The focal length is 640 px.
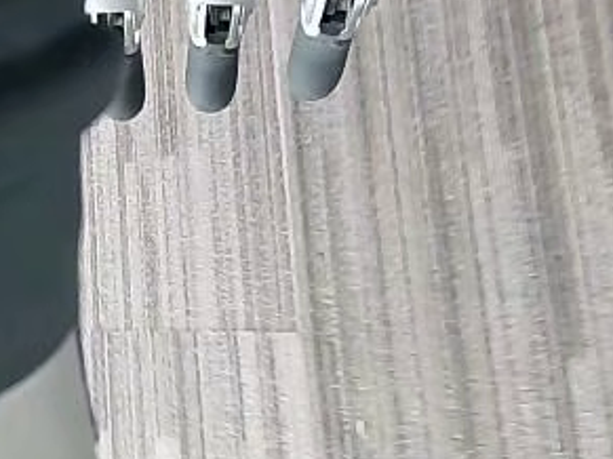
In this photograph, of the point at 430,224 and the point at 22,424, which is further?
the point at 430,224

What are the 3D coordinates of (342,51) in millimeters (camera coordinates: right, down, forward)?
(9, -47, 169)

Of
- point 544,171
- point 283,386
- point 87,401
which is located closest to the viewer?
point 87,401

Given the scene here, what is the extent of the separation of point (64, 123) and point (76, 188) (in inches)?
0.40

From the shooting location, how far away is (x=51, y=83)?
0.190 ft

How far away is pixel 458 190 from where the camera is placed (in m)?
0.632

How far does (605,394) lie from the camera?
0.590m

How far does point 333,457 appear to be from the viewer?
685mm

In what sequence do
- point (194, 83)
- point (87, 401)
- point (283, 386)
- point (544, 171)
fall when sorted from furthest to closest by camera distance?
point (283, 386), point (544, 171), point (194, 83), point (87, 401)

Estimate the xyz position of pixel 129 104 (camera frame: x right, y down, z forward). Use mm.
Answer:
(-50, -36, 176)

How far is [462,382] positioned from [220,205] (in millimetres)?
306

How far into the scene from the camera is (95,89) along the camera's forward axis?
0.211 feet

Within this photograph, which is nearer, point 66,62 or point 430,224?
point 66,62

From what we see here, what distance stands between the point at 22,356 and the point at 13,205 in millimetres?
18

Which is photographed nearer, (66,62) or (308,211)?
(66,62)

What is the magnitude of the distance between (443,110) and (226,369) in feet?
1.202

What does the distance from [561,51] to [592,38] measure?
2.5cm

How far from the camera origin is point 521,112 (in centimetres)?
61.0

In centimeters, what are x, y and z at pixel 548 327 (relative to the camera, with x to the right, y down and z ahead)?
(19.9, 8.0, 60.5)

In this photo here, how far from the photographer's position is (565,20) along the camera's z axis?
59.4cm

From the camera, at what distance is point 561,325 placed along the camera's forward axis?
0.602 meters

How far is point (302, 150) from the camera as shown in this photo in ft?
2.290

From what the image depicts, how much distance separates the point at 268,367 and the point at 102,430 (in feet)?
0.879
